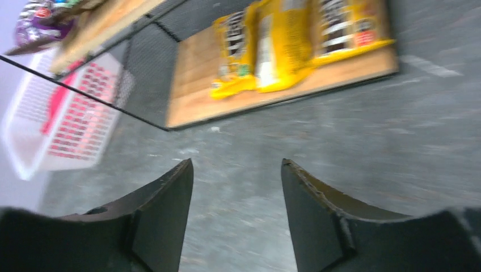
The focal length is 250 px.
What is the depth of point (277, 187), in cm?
24.7
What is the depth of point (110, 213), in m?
0.068
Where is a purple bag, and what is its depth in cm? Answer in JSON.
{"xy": [37, 37], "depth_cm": 20.5}
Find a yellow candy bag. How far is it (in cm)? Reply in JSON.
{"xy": [349, 33], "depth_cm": 20.8}
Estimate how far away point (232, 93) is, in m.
0.291
